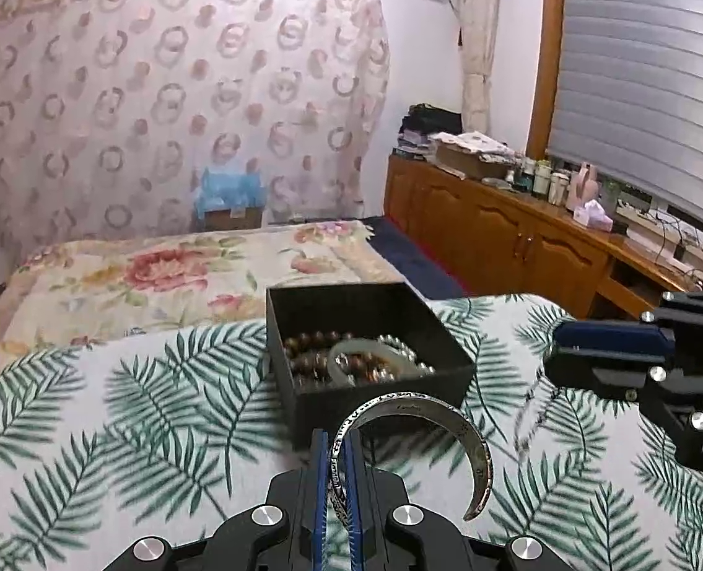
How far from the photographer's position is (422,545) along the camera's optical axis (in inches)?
2.48

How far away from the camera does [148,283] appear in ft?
3.274

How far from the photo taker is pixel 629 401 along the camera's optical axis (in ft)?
0.368

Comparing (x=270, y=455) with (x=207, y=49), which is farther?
(x=207, y=49)

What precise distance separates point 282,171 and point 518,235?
1314 mm

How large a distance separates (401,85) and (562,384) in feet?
7.857

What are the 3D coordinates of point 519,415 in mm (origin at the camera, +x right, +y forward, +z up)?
(145, 289, -106)

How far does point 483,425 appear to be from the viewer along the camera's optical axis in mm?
276

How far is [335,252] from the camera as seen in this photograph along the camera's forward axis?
1.334 m

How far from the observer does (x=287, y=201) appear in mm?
2177

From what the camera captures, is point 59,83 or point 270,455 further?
point 59,83

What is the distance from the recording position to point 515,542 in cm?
6.1

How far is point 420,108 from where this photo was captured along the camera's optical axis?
211.0cm

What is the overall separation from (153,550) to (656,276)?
54.75 inches

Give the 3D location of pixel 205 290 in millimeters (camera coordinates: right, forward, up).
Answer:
(-400, 997, -6)

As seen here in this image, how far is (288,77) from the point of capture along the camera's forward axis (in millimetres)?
1878

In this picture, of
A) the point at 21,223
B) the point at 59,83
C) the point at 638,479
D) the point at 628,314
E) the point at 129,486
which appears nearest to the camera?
the point at 129,486

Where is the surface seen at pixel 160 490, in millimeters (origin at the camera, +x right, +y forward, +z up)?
(-120, 189, -123)

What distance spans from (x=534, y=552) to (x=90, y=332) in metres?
0.959

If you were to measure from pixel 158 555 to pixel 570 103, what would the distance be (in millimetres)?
2228

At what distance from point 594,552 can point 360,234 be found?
4.557 feet

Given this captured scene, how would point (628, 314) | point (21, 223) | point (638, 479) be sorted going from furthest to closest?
point (21, 223)
point (628, 314)
point (638, 479)

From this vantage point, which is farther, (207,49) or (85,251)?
(207,49)
